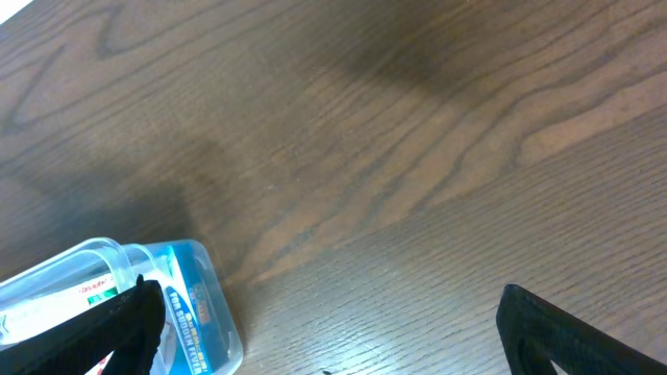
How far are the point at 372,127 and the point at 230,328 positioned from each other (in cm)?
19.5

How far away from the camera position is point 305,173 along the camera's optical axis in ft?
0.871

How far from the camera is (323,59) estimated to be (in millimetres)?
265

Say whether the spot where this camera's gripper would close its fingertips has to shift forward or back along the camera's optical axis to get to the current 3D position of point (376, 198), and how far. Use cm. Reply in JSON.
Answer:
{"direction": "forward", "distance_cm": 15.7}

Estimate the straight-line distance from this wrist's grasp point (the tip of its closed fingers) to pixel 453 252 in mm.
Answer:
169

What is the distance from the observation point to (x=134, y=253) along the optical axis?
0.228 metres

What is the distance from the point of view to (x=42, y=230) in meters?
0.327

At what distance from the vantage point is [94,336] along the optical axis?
0.068 meters

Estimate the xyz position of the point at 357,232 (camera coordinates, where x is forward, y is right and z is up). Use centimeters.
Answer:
(25.5, 2.1, -3.5)

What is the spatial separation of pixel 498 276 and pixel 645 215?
9.7 cm

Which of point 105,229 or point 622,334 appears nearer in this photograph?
point 622,334

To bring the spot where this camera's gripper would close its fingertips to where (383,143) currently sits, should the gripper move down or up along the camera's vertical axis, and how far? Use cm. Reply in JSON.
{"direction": "up", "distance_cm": 6.7}

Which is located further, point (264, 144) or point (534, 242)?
point (264, 144)

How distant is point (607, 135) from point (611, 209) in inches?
1.90

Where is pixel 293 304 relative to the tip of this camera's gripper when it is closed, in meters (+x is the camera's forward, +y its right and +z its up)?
(0.171, -0.029, -0.058)

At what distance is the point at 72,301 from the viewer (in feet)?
0.693

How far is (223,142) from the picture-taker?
0.929ft

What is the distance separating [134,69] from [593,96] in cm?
36.5

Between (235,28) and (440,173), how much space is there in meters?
0.206

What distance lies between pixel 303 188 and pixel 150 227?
0.481 ft

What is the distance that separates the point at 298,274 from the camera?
0.265 m

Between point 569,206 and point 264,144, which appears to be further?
point 264,144

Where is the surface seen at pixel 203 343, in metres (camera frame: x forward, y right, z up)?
(0.240, -0.091, -0.113)

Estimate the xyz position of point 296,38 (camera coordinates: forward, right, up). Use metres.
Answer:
(0.270, -0.027, 0.119)

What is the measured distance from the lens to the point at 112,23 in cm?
31.4
